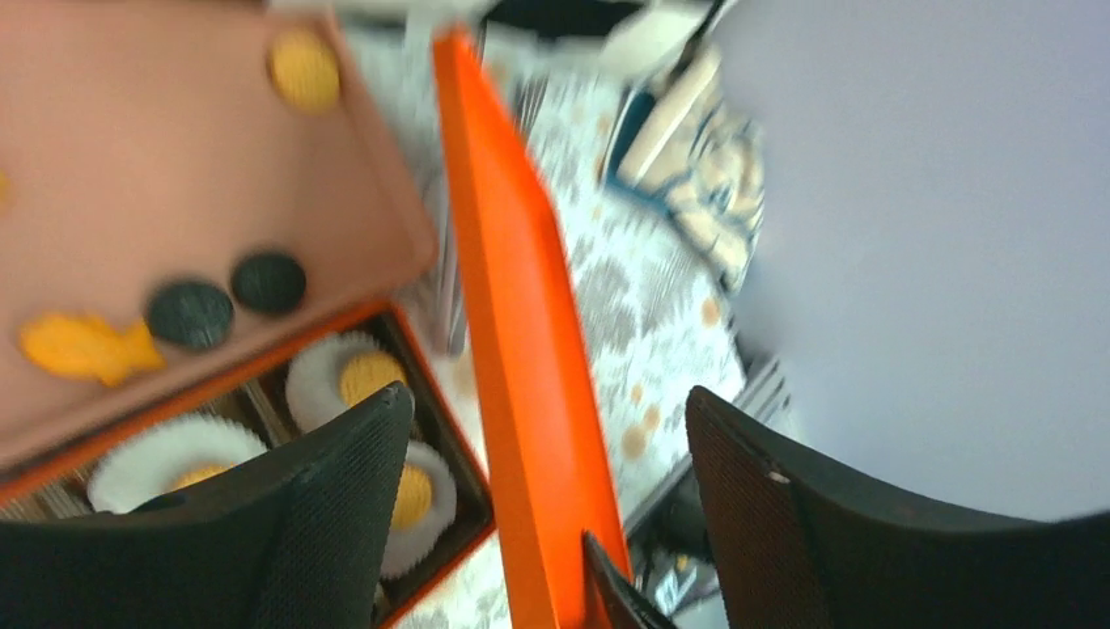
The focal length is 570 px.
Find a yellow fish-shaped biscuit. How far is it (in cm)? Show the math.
Position in the image: (75, 346)
Edge pixels: (88, 378), (96, 318)
Apparent span = sqrt((96 - 88)^2 + (378 - 318)^2) = 61 px
Real span: about 3.3 cm
Distance from the camera = focal length * real span / apparent span = 570 * 3.3 / 61 = 30.8 cm
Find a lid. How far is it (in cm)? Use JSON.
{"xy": [172, 173], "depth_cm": 35.0}
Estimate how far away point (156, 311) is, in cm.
33.0
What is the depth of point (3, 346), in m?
0.30
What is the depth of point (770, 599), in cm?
9.0
